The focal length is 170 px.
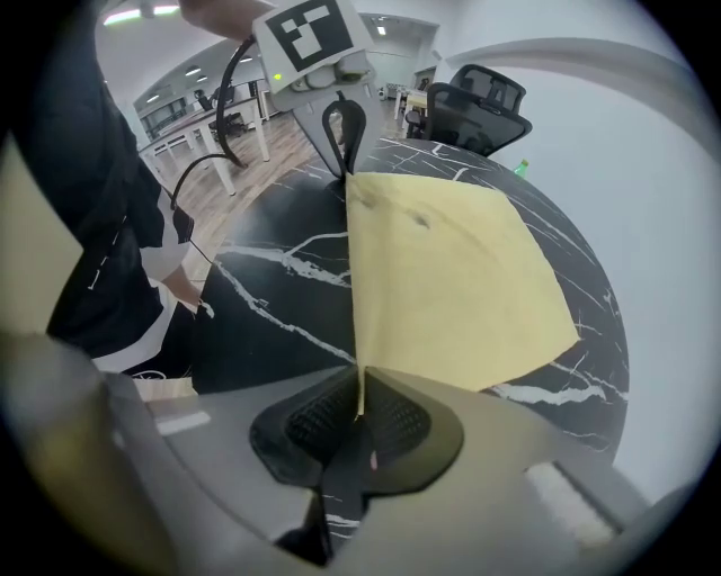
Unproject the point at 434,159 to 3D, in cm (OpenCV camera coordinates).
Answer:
(13.7, -24.3, 27.3)

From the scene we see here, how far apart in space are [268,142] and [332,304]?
10.227 ft

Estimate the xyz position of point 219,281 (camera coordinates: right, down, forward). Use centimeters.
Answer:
(-13.2, -0.2, 12.8)

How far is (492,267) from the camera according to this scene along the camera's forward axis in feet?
0.492

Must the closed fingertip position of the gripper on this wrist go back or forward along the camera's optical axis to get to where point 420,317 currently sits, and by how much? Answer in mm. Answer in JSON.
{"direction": "forward", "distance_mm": 24}

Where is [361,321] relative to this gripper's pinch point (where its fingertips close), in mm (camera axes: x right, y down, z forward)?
(5, -24, 23)

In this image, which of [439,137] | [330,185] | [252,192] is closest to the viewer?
[330,185]

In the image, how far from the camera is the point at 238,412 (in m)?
0.045

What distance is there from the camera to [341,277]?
0.138 m

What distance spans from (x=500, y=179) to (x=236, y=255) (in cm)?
49.4

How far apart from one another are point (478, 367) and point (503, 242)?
14.4 cm

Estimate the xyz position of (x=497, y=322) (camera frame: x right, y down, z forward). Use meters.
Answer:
(0.123, 0.035, 0.131)

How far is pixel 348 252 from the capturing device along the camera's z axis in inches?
5.94

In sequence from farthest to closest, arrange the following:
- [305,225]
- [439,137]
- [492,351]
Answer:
[439,137], [305,225], [492,351]

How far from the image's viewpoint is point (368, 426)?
0.099 m

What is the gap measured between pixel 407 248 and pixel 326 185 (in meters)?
0.138

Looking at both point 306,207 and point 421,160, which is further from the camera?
point 421,160

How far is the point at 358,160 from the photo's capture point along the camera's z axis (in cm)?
18.1

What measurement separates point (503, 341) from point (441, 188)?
0.205 meters

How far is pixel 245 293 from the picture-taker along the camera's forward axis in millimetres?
125

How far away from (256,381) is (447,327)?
0.491ft

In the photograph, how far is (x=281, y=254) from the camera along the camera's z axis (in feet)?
0.475

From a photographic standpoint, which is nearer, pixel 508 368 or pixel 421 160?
pixel 508 368

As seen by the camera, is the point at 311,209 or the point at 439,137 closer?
the point at 311,209

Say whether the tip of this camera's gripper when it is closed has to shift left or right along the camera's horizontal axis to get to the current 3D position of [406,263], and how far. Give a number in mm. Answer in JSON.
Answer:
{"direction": "right", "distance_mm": 45}

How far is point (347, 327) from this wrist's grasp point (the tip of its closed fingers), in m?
0.025

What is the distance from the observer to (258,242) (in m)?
0.150
